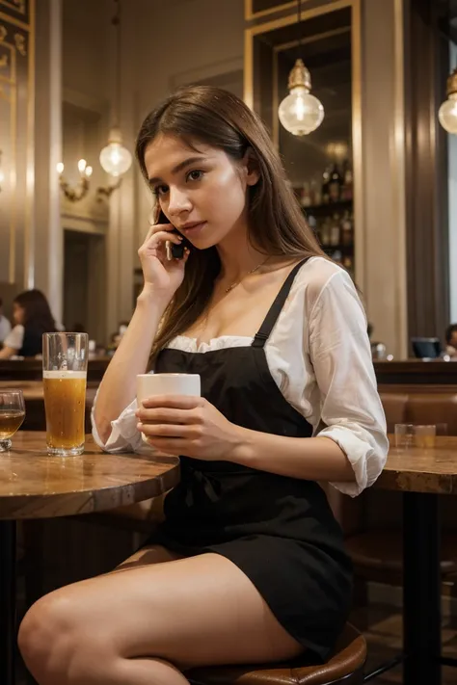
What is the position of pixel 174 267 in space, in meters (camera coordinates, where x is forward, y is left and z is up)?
(1.63, 0.12, 0.16)

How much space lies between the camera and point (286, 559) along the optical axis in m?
1.19

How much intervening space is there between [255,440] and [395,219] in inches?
193

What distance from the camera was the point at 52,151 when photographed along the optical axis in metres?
7.27

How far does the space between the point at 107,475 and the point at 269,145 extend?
30.2 inches

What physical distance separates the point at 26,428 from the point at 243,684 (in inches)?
87.1

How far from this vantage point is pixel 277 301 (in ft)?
4.56

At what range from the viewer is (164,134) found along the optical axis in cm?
145

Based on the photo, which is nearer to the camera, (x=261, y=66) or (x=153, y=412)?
(x=153, y=412)

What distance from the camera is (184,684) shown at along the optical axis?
104 centimetres

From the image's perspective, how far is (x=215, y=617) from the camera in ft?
3.58

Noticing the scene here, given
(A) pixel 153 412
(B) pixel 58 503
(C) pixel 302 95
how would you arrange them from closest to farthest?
1. (B) pixel 58 503
2. (A) pixel 153 412
3. (C) pixel 302 95

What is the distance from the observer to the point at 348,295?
1354mm

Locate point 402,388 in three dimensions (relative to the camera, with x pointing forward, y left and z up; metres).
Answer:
(3.09, -0.71, -0.19)

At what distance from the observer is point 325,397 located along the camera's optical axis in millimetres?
1315

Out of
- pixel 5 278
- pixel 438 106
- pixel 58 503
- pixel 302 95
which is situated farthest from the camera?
pixel 5 278

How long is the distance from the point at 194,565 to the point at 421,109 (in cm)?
548

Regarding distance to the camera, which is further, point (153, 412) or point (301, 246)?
point (301, 246)

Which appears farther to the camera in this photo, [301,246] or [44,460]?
[301,246]

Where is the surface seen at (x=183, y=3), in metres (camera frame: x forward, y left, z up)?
(7.81, 0.46, 3.48)

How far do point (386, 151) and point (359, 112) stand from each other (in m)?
0.39

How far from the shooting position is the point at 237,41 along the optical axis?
731 centimetres

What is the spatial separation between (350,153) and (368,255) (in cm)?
104
